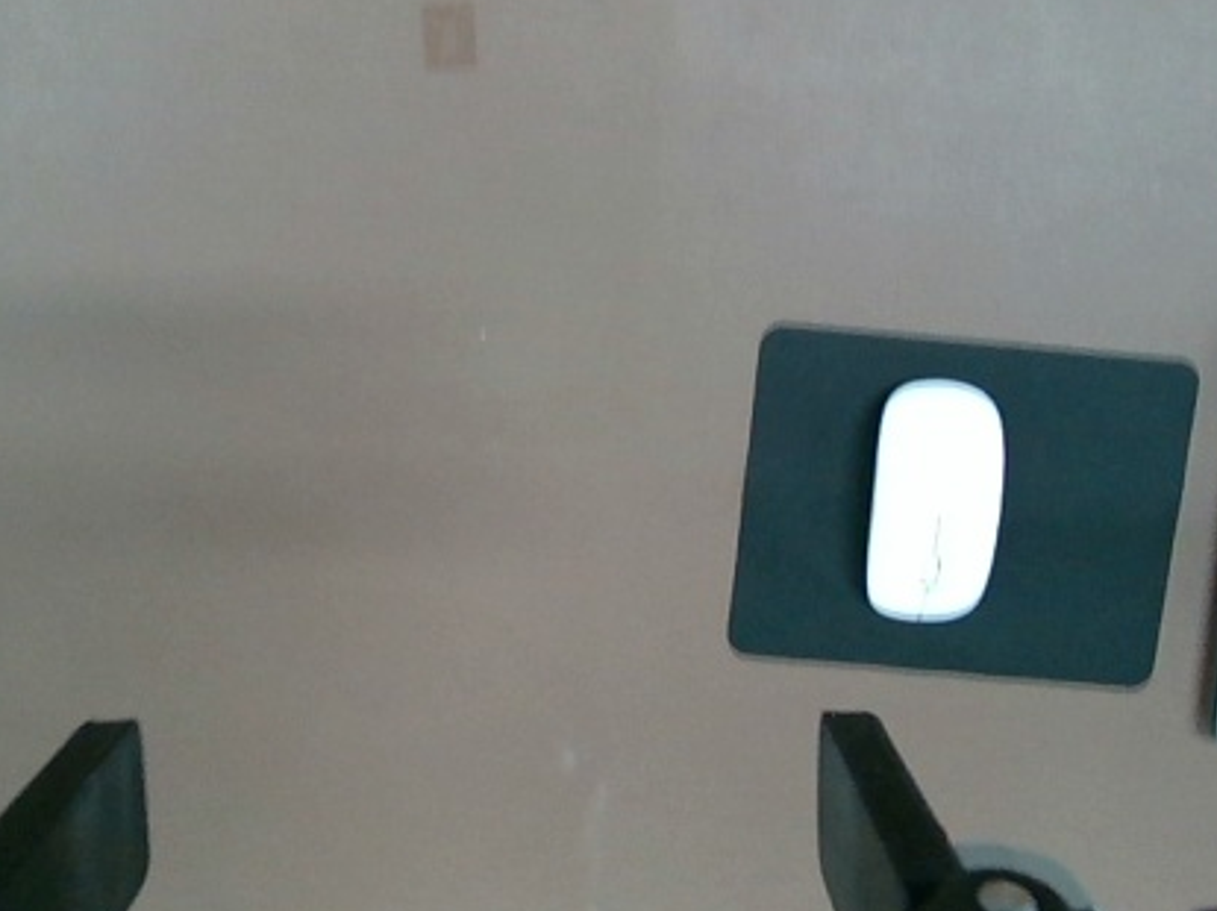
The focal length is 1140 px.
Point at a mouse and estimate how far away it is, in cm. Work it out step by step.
Pixel: (933, 501)
Edge pixels: (923, 621), (948, 381)
Size in the image = sqrt((948 - 923)^2 + (621 - 381)^2) = 241 px
Actual size ≈ 11.7 cm
Depth = focal length * actual size / size in the image = 1140 * 11.7 / 241 = 55.3 cm
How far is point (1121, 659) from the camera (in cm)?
55.2
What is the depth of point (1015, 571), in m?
0.547
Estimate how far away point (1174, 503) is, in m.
0.542
